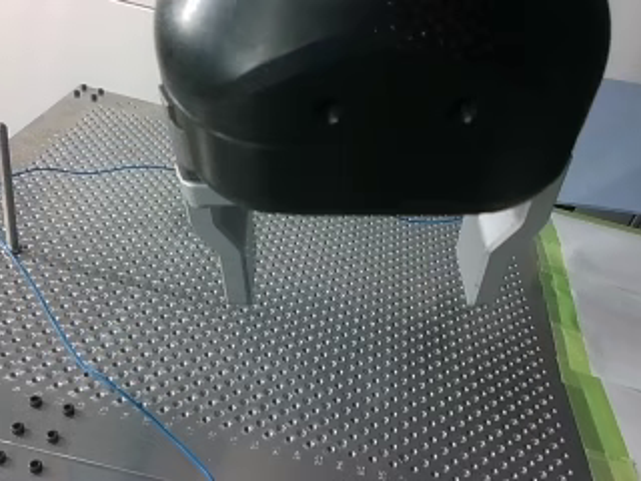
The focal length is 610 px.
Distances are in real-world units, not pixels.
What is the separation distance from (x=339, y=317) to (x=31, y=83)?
1.237m

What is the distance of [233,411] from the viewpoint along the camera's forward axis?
1.883 ft

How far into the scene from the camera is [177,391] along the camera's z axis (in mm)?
579

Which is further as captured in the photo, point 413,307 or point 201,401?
point 413,307

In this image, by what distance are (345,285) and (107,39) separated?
1.023m

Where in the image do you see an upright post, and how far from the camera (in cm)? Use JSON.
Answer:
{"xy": [5, 189], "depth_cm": 64.5}

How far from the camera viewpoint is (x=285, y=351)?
2.147 feet

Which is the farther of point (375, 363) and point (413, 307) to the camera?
point (413, 307)

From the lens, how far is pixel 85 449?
508 millimetres

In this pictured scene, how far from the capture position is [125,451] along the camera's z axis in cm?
51.5

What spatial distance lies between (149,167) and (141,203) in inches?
3.93

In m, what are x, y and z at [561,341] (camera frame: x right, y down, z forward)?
(0.309, 0.130, 0.780)

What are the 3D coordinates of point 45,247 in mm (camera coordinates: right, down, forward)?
(-321, 8, 709)

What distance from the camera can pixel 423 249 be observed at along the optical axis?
88.8 cm

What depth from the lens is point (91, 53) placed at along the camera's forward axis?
1.490 meters

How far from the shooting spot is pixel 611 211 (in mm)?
1113

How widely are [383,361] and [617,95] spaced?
96.2cm

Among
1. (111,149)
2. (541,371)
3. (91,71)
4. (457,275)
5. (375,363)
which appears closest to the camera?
(375,363)
